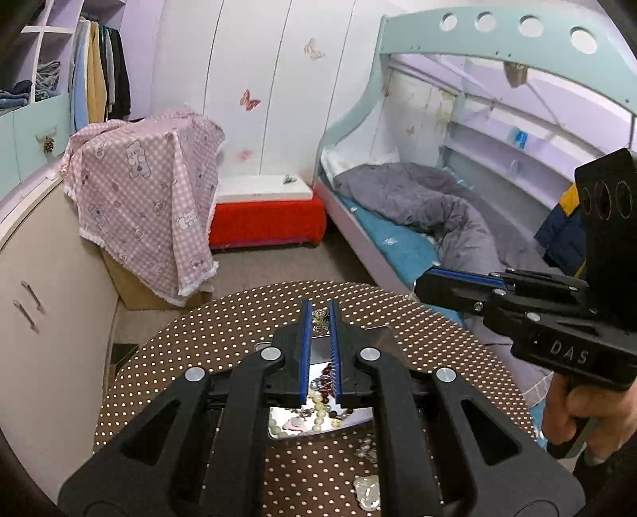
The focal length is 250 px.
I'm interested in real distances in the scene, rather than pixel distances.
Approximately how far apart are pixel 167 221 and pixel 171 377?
695 mm

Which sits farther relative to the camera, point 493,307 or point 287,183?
point 287,183

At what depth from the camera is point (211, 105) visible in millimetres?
1160

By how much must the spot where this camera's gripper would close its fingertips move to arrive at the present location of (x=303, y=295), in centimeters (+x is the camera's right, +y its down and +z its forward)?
(-2.4, 3.6, 22.2)

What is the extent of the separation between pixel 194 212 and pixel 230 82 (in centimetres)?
91.2

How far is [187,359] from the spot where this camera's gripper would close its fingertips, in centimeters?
20.9

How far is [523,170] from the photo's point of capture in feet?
3.926

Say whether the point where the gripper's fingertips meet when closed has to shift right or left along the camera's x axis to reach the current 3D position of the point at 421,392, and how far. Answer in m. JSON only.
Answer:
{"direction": "right", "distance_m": 0.033}

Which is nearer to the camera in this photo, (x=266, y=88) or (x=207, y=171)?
(x=207, y=171)

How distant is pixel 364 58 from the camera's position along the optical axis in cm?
124.9

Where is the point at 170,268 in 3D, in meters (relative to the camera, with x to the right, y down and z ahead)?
(-0.586, 0.086, 0.836)

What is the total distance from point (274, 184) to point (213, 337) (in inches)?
49.92

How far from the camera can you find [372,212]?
1245 millimetres

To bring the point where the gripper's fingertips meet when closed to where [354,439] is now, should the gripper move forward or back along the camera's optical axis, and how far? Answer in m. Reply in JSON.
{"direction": "forward", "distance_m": 0.064}

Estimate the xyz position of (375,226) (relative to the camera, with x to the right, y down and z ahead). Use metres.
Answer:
(0.264, -0.092, 1.142)

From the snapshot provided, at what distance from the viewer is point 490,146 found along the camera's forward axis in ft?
4.653

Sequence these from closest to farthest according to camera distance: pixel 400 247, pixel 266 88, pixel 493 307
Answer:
pixel 493 307
pixel 400 247
pixel 266 88

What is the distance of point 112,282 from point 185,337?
100.0cm

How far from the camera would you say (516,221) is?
130.7 cm

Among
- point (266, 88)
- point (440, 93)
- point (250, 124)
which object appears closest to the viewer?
point (266, 88)

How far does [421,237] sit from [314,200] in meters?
0.644

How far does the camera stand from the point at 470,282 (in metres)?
0.115

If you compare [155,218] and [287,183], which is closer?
[155,218]

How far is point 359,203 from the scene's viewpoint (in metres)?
1.287

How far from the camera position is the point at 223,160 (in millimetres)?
1398

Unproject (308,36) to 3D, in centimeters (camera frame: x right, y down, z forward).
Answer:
(-6.6, -125.9, 107.2)

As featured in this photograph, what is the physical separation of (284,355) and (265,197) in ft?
4.344
